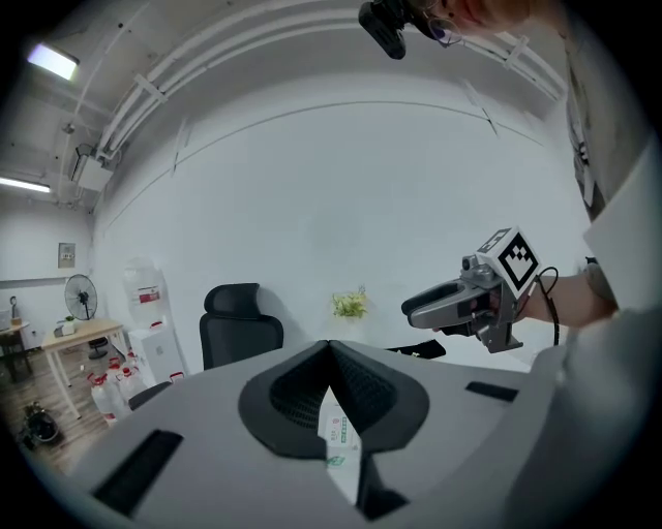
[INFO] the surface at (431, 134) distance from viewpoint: 0.632 m
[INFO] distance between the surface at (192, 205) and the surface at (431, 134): 1.551 m
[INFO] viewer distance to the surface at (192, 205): 0.818 m
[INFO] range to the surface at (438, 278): 0.659 m
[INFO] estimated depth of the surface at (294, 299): 0.743 m
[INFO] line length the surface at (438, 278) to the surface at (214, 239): 1.227 m
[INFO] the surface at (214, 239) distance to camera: 0.796 m
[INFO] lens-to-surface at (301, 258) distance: 0.733 m
